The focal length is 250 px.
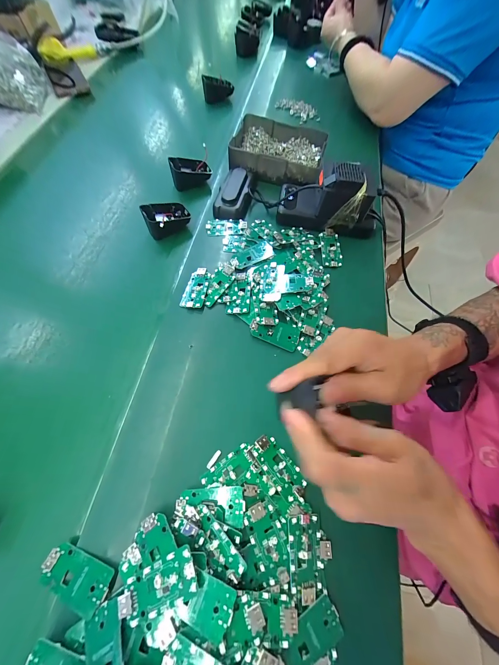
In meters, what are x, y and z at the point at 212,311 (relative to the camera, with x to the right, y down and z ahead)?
(-0.050, -0.028, 0.340)

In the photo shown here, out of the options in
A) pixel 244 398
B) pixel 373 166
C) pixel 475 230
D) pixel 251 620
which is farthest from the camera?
pixel 475 230

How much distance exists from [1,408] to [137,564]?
3.102ft

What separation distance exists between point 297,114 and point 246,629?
813 mm

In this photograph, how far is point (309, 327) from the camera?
324 millimetres

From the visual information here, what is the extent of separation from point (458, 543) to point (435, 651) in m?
1.095

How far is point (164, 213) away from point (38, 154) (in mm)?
500

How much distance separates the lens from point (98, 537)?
0.235m

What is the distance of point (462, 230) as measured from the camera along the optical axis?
1.513m

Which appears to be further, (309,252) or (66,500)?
(66,500)

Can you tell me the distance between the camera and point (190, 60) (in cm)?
74.5

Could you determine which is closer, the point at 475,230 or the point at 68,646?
the point at 68,646

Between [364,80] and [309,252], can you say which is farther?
[364,80]

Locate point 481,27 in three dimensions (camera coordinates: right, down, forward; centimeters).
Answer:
(38.4, -50.6, 41.9)

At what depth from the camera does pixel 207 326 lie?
0.330 m

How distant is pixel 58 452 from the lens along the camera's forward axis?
2.783 ft

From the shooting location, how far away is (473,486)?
0.977 ft

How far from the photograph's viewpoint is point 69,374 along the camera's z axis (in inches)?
37.15

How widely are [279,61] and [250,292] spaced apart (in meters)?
0.776

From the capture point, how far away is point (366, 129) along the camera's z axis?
626mm

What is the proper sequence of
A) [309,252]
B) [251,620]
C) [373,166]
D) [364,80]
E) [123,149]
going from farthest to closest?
[123,149], [373,166], [364,80], [309,252], [251,620]

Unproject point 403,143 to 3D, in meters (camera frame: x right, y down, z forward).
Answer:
(0.337, -0.413, 0.551)

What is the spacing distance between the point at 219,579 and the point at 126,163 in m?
1.164
